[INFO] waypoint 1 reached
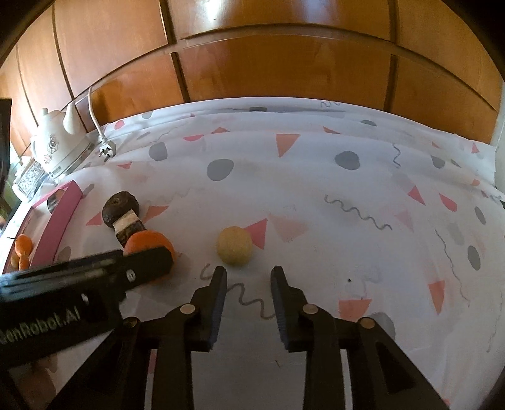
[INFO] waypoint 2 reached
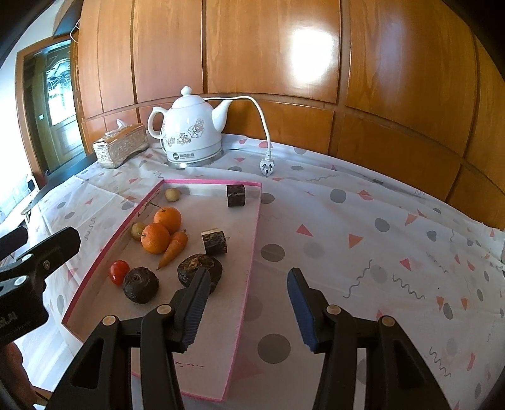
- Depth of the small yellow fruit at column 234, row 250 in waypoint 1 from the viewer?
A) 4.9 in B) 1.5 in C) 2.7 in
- A)
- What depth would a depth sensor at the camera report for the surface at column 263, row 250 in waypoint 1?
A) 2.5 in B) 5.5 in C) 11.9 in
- B)
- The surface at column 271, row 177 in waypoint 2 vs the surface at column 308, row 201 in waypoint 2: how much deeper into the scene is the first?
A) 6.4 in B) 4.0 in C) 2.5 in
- C)
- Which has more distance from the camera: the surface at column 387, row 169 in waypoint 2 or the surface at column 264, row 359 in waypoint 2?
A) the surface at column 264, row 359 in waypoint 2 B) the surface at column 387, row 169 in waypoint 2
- B)
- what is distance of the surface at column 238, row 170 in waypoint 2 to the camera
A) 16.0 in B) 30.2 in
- A)
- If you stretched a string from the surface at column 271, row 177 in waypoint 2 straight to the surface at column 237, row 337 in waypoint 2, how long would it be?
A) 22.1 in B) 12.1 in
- B)
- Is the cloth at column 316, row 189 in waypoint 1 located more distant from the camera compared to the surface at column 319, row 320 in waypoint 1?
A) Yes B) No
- A)
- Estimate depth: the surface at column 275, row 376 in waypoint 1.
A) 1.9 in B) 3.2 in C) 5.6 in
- B)
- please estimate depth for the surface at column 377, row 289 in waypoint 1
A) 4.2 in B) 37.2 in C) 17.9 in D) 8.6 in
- A)
